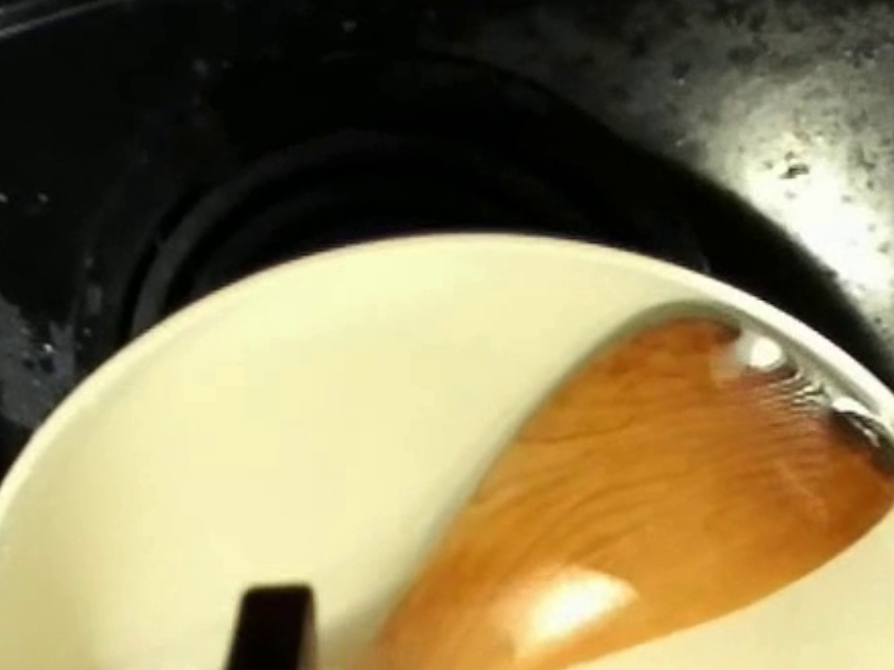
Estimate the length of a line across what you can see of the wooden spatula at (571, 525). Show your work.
True size ≈ 6.9 cm
Edges: (528, 420), (623, 649)
Size in pixels = sqrt((623 - 528)^2 + (649 - 420)^2) = 248 px
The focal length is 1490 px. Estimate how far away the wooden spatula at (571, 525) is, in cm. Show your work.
Depth = focal length * true size / size in pixels = 1490 * 6.9 / 248 = 41.5 cm
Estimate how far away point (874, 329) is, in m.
0.417
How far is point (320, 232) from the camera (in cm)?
39.9
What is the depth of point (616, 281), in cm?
36.5
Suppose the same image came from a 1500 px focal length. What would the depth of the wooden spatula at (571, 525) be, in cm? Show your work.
Depth = focal length * true size / size in pixels = 1500 * 6.9 / 248 = 41.7 cm
